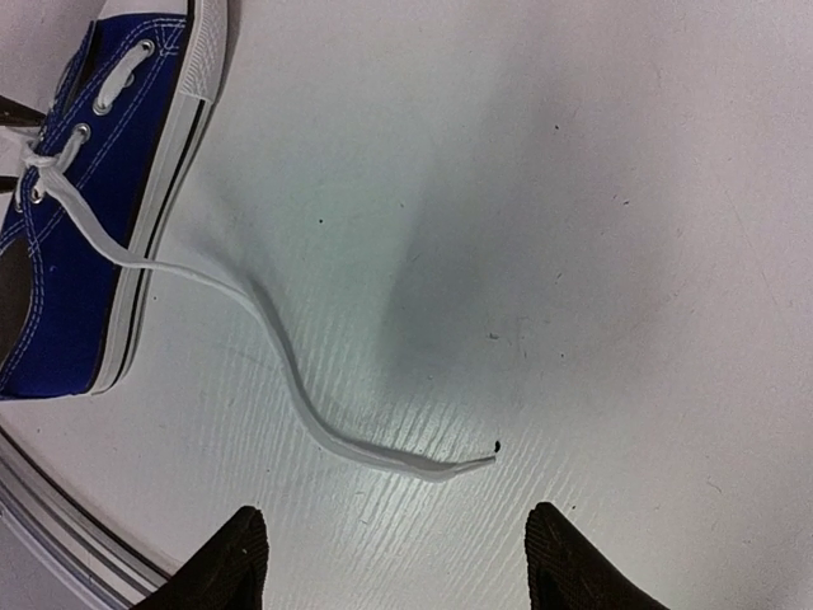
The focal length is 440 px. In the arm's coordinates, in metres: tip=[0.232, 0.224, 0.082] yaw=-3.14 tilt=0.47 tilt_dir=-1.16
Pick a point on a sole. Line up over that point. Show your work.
Sole: pixel (196, 92)
Going straight down, the gripper lands at: (443, 420)
Offset right in the picture ≈ -0.111 m
Offset up in the picture ≈ 0.148 m
Picture right, in the arm's axes = (cos(yaw), sin(yaw)) = (cos(-3.14), sin(-3.14)) = (-1.000, -0.002)
Picture up, in the arm's axes = (-sin(yaw), cos(yaw)) = (0.002, -1.000)
Move = offset right × picture right + offset up × picture up = -0.111 × (-1.000, -0.002) + 0.148 × (0.002, -1.000) = (0.111, -0.148) m
Goal = tip + move = (0.232, 0.224) + (0.111, -0.148) = (0.343, 0.076) m
Length of the move = √(0.111² + (-0.148)²) = 0.185 m
Lined up to begin with (within 0.02 m)? 0.185 ≥ 0.02, so no
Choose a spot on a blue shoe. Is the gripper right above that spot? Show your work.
Blue shoe: pixel (136, 92)
Going straight down, the gripper lands at: (443, 420)
Offset right in the picture ≈ -0.132 m
Offset up in the picture ≈ 0.146 m
Picture right, in the arm's axes = (cos(yaw), sin(yaw)) = (cos(-3.14), sin(-3.14)) = (-1.000, -0.002)
Picture up, in the arm's axes = (-sin(yaw), cos(yaw)) = (0.002, -1.000)
Move = offset right × picture right + offset up × picture up = -0.132 × (-1.000, -0.002) + 0.146 × (0.002, -1.000) = (0.132, -0.146) m
Goal = tip + move = (0.232, 0.224) + (0.132, -0.146) = (0.364, 0.078) m
Length of the move = √(0.132² + (-0.146)²) = 0.197 m
Lined up (within 0.02 m)? 0.197 ≥ 0.02, so no
